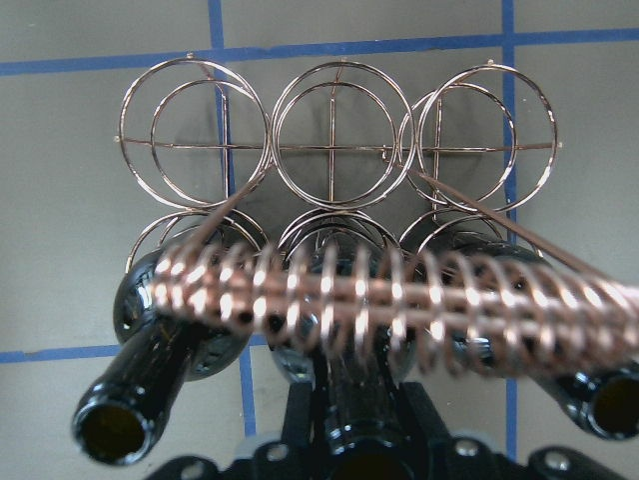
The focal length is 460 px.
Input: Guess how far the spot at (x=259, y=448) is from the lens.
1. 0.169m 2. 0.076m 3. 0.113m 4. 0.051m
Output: 3. 0.113m
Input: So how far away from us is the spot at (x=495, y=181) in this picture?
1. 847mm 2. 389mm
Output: 2. 389mm
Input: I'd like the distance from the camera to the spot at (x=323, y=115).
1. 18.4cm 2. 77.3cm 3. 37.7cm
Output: 3. 37.7cm
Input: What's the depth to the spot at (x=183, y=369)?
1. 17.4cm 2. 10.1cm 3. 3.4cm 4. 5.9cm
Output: 1. 17.4cm
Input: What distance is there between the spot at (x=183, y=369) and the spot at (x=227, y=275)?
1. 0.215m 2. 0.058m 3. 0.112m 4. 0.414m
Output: 3. 0.112m
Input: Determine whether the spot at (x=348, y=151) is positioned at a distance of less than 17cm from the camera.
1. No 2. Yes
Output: 1. No
